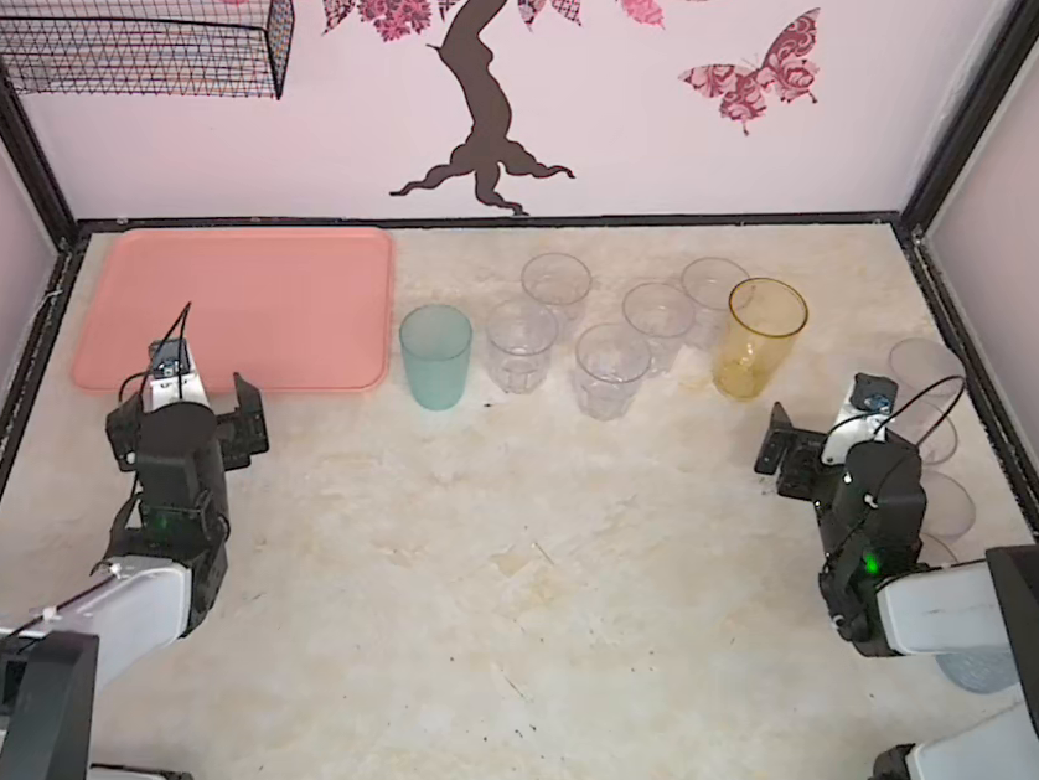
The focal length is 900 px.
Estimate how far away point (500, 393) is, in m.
1.06
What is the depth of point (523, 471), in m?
1.00
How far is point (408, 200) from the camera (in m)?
1.25
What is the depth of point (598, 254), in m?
1.20
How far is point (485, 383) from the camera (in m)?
1.06
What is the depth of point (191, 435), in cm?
69.4
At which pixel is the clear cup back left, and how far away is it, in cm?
(553, 282), 111.1 cm
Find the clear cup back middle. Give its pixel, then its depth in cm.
(661, 313), 108.3 cm
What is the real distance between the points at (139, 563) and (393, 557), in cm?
34.9
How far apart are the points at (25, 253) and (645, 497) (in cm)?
84.2
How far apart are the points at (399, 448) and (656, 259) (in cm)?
44.0
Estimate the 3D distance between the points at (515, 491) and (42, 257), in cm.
73.7
